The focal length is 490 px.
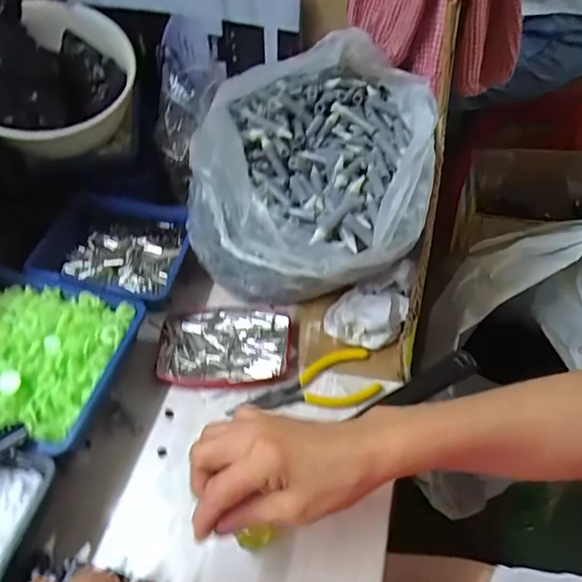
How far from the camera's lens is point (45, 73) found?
0.462m

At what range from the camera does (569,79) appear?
3.471 feet

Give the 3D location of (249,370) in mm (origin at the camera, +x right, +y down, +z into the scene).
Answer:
(-37, 71, 441)

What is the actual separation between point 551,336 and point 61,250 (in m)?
0.607

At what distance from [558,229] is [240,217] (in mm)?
412

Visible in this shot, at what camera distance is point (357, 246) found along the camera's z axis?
0.395m

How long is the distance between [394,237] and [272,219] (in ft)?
0.321

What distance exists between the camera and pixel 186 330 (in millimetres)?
469

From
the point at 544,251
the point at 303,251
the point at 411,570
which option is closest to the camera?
the point at 303,251

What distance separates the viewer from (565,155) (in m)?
1.067

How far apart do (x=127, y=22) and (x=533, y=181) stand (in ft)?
2.976

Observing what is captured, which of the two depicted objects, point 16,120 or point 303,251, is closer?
point 303,251

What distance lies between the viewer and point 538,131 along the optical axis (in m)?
1.259

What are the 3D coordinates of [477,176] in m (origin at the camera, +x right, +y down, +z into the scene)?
(0.410, -0.252, 1.087)

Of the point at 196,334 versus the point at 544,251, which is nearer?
the point at 196,334

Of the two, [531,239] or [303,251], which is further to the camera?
[531,239]

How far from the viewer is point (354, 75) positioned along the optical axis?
48.8 centimetres

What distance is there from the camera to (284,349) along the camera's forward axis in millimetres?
442

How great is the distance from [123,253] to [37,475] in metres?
0.231

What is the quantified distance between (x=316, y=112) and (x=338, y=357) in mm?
235

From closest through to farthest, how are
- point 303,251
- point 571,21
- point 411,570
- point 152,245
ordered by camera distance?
point 303,251 < point 411,570 < point 152,245 < point 571,21

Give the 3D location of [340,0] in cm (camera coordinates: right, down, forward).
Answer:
(6.7, -39.3, 66.7)

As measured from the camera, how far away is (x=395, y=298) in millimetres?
443
